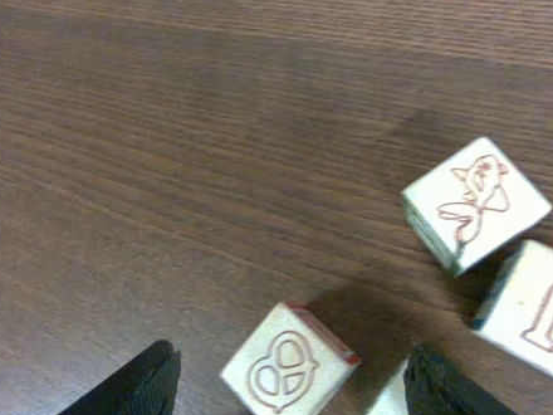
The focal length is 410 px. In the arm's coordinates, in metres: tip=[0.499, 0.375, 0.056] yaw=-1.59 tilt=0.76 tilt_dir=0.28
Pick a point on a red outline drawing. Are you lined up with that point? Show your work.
Red outline drawing: at (277, 398)
Where the gripper would land, going straight down: (315, 357)
Gap right in the picture ≈ -0.012 m
Gap up in the picture ≈ -0.012 m
Picture right, in the arm's axes = (cos(yaw), sin(yaw)) = (cos(-1.59), sin(-1.59)) = (-0.019, -1.000)
Picture up, in the arm's axes = (-sin(yaw), cos(yaw)) = (1.000, -0.019)
Move = gap right × picture right + gap up × picture up = -0.012 × (-0.019, -1.000) + (-0.012) × (1.000, -0.019) = (-0.012, 0.012) m
Goal = tip + move = (0.499, 0.375) + (-0.012, 0.012) = (0.487, 0.387) m
Length of the move = √((-0.012)² + 0.012²) = 0.017 m
Lined up (within 0.02 m)? 0.017 < 0.02, so yes
